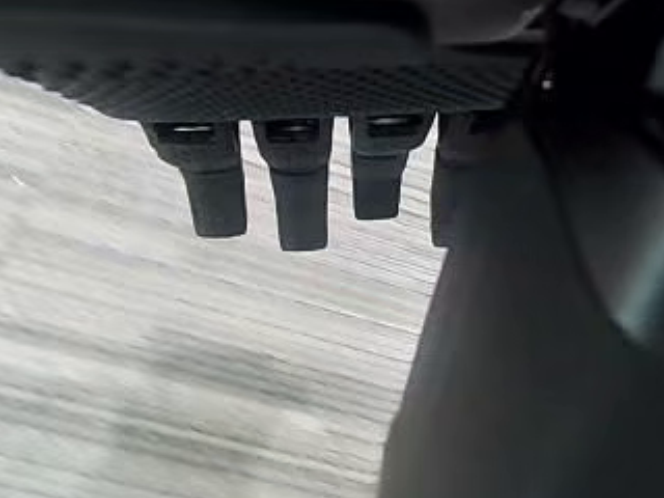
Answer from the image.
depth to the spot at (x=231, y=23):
60 mm
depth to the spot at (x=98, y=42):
63 mm
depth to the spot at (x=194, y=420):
516 mm
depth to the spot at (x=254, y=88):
78 mm
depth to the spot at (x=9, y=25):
61 mm
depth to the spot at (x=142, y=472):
506 mm
